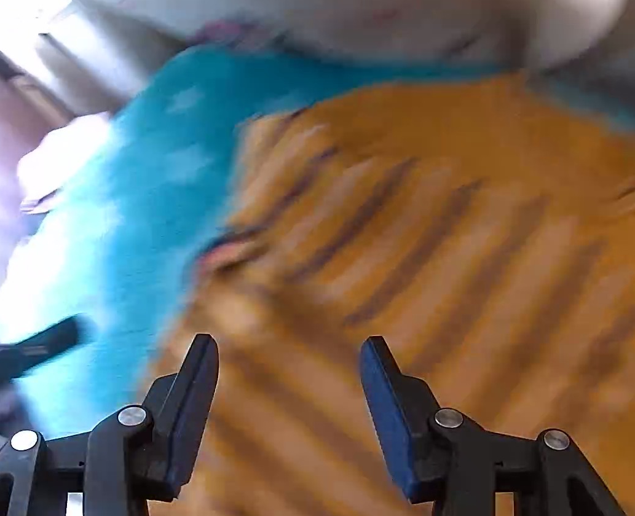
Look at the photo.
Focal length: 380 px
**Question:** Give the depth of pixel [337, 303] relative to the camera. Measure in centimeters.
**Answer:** 21.2 cm

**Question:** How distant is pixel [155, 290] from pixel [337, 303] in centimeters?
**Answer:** 19.8 cm

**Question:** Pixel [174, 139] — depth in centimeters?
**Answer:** 41.4 cm

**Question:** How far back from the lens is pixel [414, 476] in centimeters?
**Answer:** 6.4 cm

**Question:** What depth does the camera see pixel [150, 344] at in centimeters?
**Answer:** 30.2 cm

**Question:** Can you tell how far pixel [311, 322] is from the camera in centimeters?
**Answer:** 21.1 cm

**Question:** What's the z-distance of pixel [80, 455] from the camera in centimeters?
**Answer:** 6.4 cm

